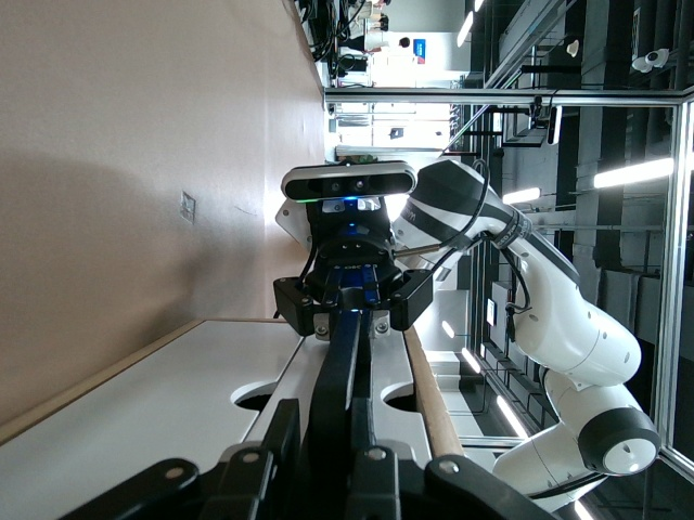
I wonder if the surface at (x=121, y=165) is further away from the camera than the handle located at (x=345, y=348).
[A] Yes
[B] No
A

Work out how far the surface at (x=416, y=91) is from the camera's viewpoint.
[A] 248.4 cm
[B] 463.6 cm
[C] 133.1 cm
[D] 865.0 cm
C

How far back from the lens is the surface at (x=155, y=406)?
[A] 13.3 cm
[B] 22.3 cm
B

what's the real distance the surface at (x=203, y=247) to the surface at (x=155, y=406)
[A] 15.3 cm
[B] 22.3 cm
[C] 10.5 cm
B

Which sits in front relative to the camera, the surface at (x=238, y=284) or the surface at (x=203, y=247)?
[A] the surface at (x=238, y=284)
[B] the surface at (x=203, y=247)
B

